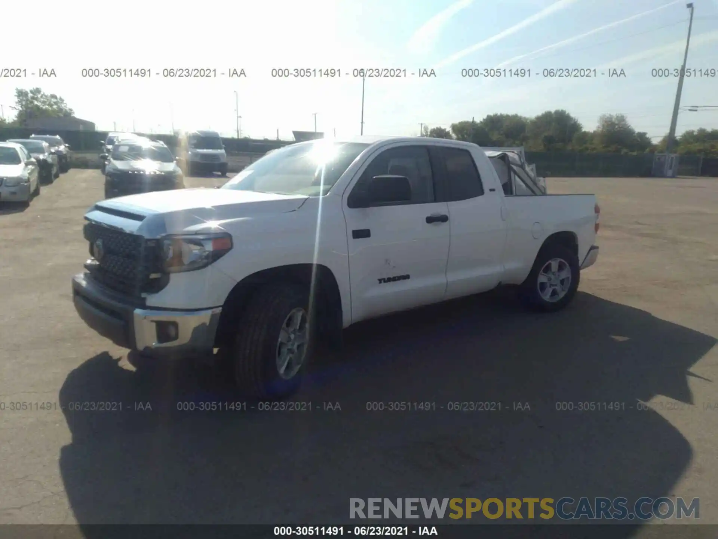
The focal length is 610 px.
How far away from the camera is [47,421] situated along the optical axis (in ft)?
13.3

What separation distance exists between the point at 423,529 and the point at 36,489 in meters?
2.08

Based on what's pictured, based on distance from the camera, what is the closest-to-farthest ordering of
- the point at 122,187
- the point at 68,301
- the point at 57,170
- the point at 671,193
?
1. the point at 68,301
2. the point at 122,187
3. the point at 57,170
4. the point at 671,193

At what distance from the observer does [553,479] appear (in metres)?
3.58

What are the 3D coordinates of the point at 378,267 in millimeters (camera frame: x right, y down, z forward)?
(155, -17, 4926)

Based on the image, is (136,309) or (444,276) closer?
(136,309)

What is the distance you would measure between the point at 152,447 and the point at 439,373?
7.74 ft

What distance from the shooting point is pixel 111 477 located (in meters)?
3.44

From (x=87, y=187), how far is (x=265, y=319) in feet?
62.8

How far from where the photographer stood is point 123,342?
3.95 meters

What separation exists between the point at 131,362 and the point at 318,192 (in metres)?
2.10

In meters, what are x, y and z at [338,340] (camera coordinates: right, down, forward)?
(-0.15, 0.55, 4.74)

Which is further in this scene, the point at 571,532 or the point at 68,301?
the point at 68,301

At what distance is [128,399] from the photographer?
4.43 meters

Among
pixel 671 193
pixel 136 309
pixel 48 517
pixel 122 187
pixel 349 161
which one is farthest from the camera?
pixel 671 193

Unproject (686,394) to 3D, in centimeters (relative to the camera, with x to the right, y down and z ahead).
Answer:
(259, 99, 486)

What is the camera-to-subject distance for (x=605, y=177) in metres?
46.3

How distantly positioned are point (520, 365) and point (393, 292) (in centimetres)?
132

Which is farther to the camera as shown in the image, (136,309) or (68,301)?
(68,301)

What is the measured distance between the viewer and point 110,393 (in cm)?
452

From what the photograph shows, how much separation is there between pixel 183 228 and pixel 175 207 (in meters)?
0.32

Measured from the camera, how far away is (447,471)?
362 centimetres

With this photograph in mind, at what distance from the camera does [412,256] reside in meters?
5.18
